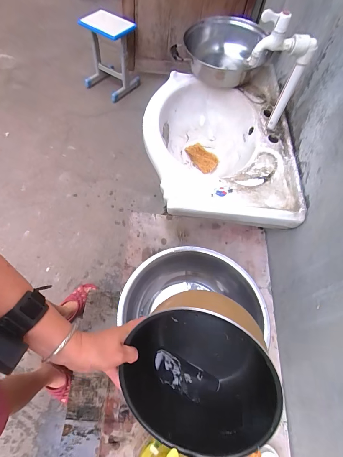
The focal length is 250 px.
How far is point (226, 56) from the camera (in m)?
0.754
